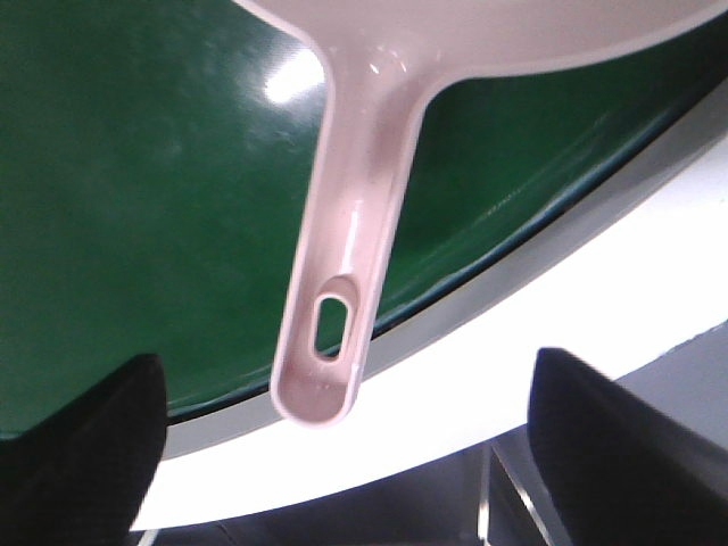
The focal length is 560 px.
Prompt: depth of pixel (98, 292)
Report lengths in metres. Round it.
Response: 0.34m

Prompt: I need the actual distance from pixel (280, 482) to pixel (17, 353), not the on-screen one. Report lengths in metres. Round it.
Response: 0.21m

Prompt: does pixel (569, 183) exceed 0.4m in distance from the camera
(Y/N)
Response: N

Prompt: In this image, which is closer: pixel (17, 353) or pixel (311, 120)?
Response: pixel (311, 120)

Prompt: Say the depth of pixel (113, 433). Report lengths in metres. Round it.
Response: 0.09m

